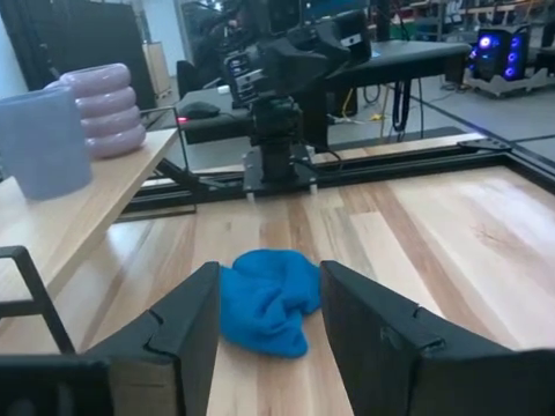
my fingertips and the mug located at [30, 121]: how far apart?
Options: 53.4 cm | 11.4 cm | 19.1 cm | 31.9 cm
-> 31.9 cm
